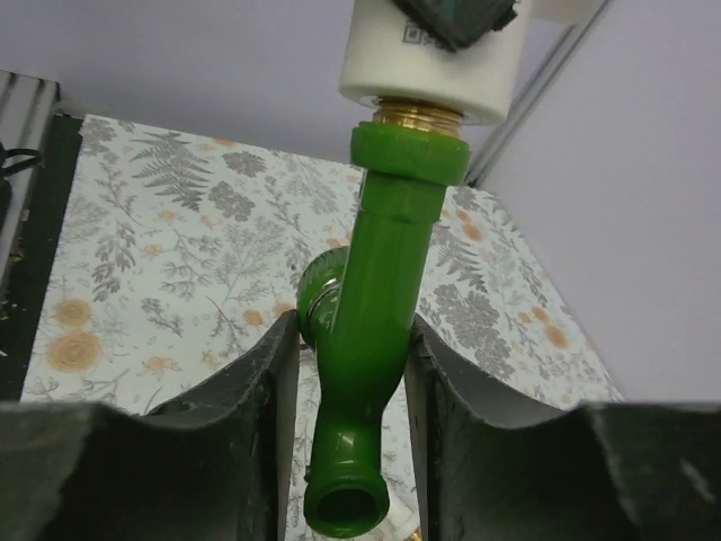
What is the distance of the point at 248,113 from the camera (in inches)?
27.29

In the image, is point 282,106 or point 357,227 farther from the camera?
point 282,106

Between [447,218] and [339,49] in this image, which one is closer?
[339,49]

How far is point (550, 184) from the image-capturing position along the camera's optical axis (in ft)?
2.508

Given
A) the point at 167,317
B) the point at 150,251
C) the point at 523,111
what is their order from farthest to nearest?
the point at 523,111 → the point at 150,251 → the point at 167,317

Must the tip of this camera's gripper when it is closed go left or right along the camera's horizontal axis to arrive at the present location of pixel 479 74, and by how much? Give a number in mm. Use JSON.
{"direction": "right", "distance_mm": 25}

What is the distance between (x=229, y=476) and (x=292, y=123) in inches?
28.54

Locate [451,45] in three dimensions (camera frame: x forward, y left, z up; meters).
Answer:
(0.080, -0.017, 0.041)

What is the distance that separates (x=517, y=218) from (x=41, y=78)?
0.776m

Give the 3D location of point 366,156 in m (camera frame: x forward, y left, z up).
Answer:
(0.096, -0.002, 0.025)

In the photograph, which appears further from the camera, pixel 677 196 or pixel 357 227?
pixel 677 196

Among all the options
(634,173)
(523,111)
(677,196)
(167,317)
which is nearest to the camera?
(167,317)

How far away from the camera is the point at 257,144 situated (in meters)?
0.737

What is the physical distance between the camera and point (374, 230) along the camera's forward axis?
0.344 ft

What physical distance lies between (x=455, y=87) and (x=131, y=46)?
0.645 meters

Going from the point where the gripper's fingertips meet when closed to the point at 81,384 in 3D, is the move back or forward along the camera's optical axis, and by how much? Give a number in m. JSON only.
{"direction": "forward", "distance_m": 0.210}

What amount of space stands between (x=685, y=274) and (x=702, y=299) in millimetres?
37

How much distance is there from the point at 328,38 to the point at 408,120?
624 mm

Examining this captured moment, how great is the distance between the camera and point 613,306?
0.655 metres

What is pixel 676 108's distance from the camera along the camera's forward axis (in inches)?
23.18

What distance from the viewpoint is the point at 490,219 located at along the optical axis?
80.8cm

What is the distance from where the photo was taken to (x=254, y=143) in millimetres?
733

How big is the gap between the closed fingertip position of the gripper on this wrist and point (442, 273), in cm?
51.3

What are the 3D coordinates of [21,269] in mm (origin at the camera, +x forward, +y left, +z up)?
(409, 315, 2)

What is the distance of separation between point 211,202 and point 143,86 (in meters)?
0.222

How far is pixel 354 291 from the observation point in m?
0.111

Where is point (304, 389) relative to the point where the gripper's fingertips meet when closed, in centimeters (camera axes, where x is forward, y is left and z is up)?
(28.9, 5.1, -9.9)
